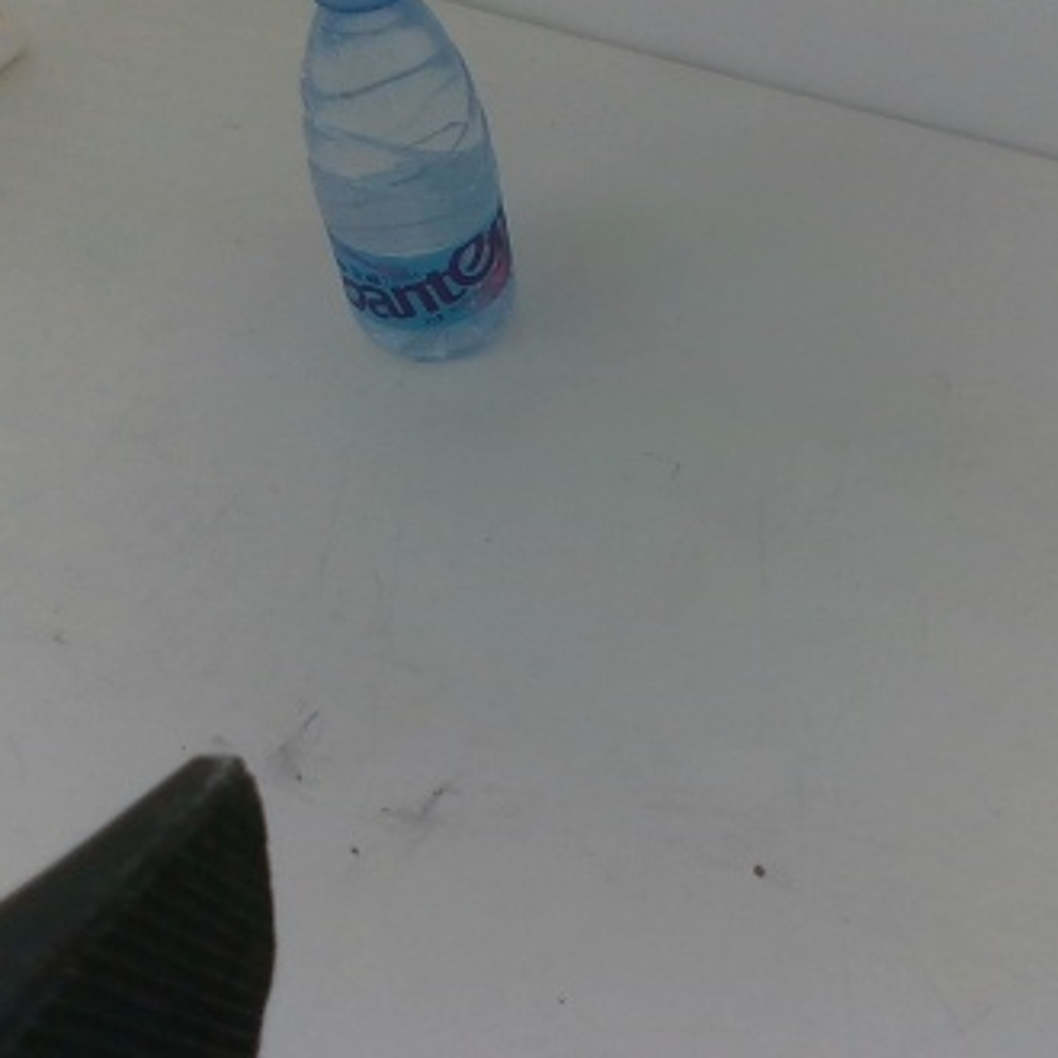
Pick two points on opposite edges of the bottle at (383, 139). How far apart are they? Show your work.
Actual size ≈ 6.1 cm
Edges: (310, 158), (481, 115)
Size in the image = √((481 - 310)² + (158 - 115)²) = 176 px
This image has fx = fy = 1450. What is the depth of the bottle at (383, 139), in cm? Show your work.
Distance from the camera = focal length × actual size / size in the image = 1450 × 6.1 / 176 = 50.3 cm
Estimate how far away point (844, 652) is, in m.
0.48
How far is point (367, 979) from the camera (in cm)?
41.9
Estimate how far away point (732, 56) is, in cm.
66.0
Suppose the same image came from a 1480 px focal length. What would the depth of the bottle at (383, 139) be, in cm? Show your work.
Distance from the camera = focal length × actual size / size in the image = 1480 × 6.1 / 176 = 51.3 cm
